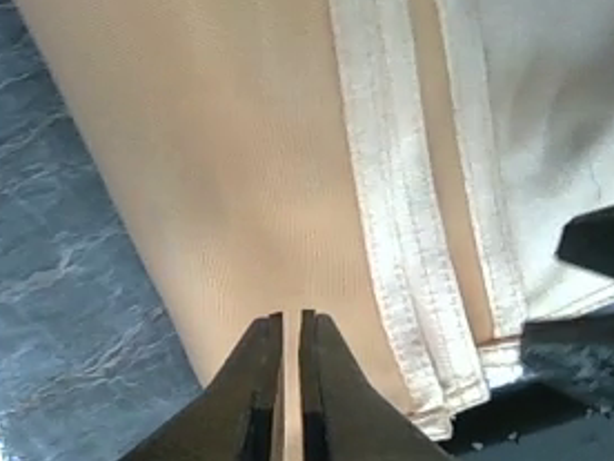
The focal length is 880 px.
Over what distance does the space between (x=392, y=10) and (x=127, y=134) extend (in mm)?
55

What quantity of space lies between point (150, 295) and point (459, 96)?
7.9 cm

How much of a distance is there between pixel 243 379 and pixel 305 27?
74 millimetres

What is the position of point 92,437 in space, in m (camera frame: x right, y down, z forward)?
(-0.052, 0.050, 0.210)

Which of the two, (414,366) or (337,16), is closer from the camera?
(337,16)

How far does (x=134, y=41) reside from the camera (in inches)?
5.94

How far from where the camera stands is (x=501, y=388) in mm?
255

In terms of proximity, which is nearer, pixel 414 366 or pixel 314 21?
pixel 314 21

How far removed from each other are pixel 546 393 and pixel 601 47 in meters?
0.11

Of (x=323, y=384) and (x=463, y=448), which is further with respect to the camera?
(x=463, y=448)

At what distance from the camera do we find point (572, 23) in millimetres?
186

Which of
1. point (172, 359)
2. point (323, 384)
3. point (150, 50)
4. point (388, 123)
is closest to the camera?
point (323, 384)

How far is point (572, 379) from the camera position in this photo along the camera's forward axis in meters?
0.18

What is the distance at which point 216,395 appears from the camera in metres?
0.11

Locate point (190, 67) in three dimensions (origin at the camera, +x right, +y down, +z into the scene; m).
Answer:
(-0.021, -0.029, 0.156)

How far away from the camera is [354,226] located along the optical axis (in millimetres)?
189

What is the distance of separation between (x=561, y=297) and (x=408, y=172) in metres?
0.07

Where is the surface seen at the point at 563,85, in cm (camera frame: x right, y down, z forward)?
(5.7, -3.2, 19.4)

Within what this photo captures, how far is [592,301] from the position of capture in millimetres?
227

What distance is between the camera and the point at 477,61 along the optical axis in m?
0.18

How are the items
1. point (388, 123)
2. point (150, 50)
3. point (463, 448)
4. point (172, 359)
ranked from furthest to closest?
point (463, 448) → point (172, 359) → point (388, 123) → point (150, 50)

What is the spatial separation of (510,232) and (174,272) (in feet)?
0.27

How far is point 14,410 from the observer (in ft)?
0.65
